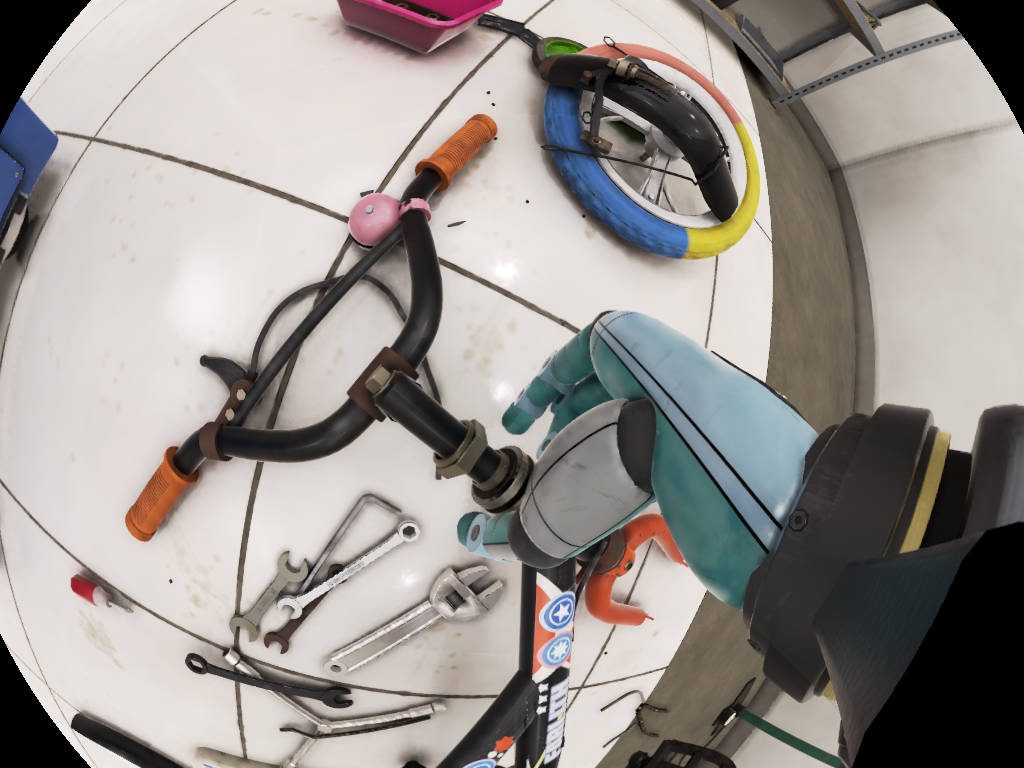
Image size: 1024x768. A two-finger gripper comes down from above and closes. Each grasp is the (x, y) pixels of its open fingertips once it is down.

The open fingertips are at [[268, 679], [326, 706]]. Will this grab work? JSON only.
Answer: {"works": false, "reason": "too_narrow"}

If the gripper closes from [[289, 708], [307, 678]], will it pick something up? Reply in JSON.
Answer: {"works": true}

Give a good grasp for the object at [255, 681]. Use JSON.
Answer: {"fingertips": [[281, 707], [329, 710]]}

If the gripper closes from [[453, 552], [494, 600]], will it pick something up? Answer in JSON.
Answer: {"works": false, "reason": "off_balance"}

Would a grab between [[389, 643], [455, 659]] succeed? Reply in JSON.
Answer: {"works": false, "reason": "finger_hits_object"}

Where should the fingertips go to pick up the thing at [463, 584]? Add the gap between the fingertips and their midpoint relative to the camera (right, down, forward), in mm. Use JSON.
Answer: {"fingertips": [[384, 611], [419, 637]], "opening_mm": 45, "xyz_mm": [-95, 209, 236]}

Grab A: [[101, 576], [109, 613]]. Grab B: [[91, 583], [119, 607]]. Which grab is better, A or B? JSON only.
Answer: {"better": "A", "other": "finger_hits_object"}

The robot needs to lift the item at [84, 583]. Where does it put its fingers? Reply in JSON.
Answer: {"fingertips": [[101, 579], [109, 611]]}

